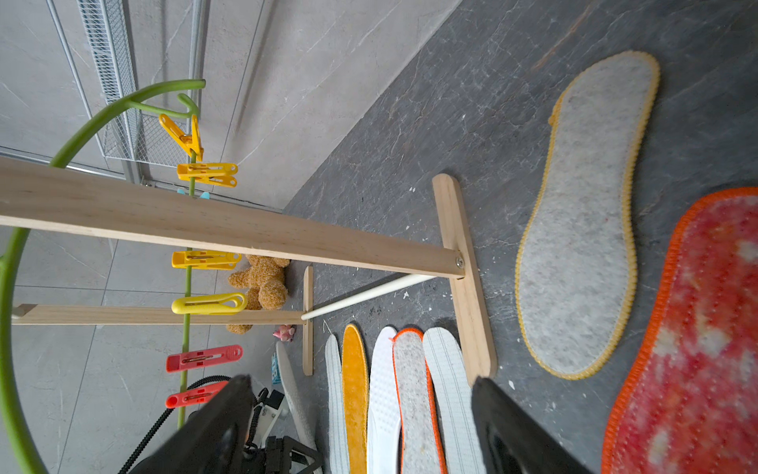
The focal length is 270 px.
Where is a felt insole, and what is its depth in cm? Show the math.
Pixel: (577, 257)
Opposite edges: (564, 377), (599, 61)
Apparent span = sqrt((599 - 564)^2 + (377 - 61)^2) = 318 px
Actual span: about 23.8 cm
Distance from the camera = focal length * actual span / apparent span = 270 * 23.8 / 318 = 20.2 cm
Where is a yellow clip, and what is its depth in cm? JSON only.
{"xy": [196, 305], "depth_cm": 21.3}
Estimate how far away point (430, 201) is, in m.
0.358
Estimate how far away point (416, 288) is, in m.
0.357
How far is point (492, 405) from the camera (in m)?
0.082
